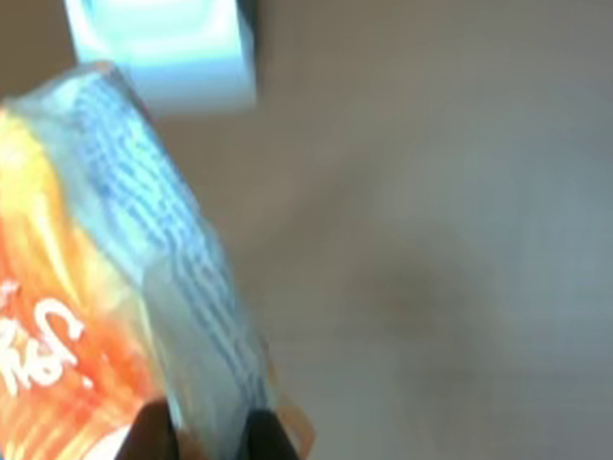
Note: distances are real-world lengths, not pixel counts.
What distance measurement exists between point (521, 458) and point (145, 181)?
0.926 ft

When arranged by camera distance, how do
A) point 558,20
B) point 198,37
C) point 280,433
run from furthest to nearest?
point 558,20, point 198,37, point 280,433

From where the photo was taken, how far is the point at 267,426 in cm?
8.6

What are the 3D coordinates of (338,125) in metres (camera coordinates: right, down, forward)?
(0.016, -0.055, 0.366)

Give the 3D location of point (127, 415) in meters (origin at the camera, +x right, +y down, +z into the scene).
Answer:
(-0.024, 0.025, 0.094)

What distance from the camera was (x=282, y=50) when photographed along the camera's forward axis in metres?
0.377

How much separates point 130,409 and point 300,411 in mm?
267

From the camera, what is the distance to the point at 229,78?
371 mm

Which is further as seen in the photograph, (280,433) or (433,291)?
(433,291)

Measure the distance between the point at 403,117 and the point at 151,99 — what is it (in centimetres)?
14.1

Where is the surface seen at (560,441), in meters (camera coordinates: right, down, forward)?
(0.111, 0.093, 0.329)

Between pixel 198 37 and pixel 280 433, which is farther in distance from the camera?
pixel 198 37

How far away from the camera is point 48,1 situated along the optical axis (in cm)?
41.2

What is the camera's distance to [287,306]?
1.181 ft

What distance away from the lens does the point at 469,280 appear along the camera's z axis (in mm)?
345

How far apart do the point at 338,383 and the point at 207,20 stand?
18.7cm

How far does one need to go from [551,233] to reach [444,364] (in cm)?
7.9

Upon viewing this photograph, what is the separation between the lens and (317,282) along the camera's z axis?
35.9 cm

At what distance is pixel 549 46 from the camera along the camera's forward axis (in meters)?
0.350

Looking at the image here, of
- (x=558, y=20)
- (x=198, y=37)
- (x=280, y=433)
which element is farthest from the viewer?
(x=558, y=20)

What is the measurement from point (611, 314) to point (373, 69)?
0.531ft

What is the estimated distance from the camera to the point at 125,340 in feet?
0.299

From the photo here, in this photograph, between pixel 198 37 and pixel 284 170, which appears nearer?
pixel 198 37
